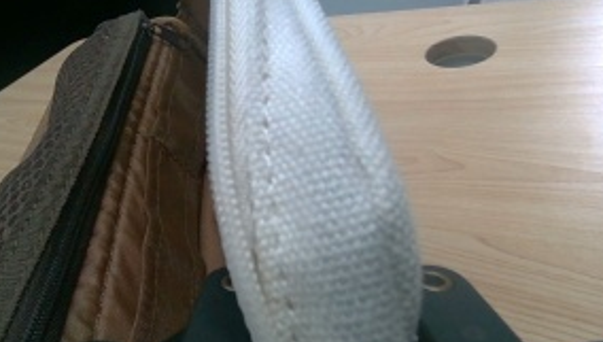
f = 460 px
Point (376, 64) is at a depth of 14.6 inches.
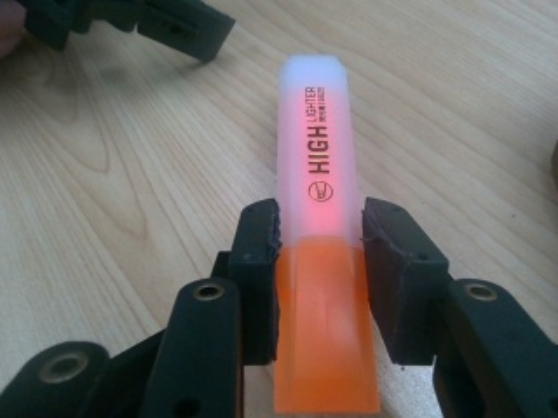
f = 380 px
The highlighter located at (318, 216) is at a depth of 3.5 inches.
